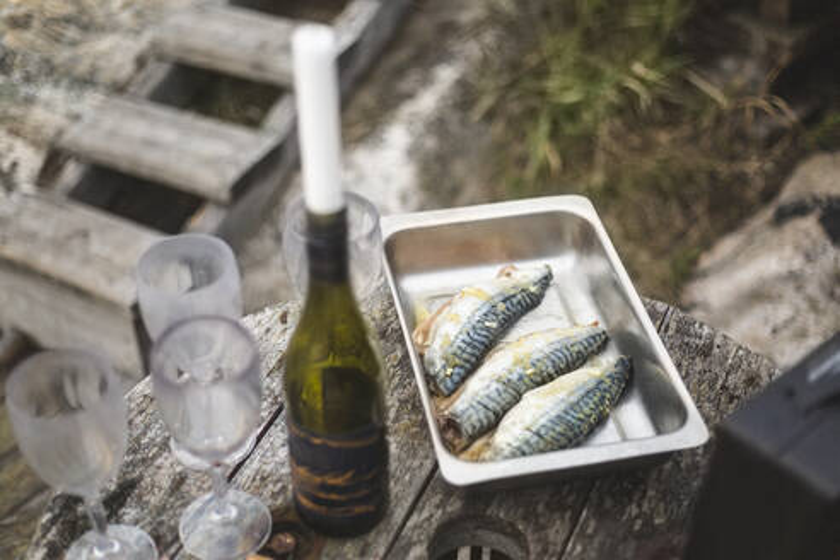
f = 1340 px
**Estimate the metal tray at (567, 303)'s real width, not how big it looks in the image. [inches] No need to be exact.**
10 in

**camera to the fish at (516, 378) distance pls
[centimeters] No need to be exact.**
115 cm

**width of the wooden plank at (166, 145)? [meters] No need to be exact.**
0.12 m

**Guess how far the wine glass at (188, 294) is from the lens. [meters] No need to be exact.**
1.06 m

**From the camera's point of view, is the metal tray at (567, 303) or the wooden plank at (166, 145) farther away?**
the wooden plank

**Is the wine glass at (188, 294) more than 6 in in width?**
nope

